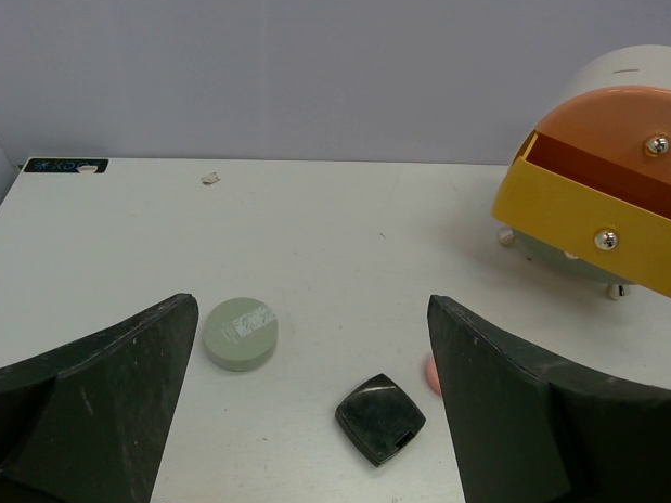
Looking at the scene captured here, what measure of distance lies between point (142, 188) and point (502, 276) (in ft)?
1.678

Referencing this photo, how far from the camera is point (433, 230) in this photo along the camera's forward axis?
0.610 m

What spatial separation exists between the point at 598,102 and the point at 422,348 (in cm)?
31.3

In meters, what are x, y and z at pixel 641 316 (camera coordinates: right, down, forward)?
(0.390, 0.082, 0.546)

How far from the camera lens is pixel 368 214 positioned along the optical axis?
0.618m

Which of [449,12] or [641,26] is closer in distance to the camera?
[449,12]

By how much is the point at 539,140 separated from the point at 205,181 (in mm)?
445

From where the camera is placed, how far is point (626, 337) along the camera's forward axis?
1.703 ft

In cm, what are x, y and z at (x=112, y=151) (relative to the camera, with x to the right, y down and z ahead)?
(-33.7, -15.1, 63.3)

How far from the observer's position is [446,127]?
673mm

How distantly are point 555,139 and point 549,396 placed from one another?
0.479 meters

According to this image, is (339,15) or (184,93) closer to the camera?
(339,15)

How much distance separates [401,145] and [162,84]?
0.366 meters

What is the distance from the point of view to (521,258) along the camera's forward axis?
0.592 meters

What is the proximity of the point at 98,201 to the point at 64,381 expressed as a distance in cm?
57.5

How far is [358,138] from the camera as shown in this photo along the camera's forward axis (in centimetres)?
66.8

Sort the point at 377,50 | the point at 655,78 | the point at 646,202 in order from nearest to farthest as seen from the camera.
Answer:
the point at 655,78, the point at 646,202, the point at 377,50

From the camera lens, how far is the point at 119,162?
0.633m

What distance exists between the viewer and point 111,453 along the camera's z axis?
0.092 meters

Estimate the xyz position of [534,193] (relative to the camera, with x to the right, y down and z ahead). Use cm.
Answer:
(20.8, -6.0, 44.6)

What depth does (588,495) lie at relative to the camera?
0.210 ft

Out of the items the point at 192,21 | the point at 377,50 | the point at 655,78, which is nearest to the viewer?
the point at 655,78

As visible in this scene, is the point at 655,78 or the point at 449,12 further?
the point at 449,12
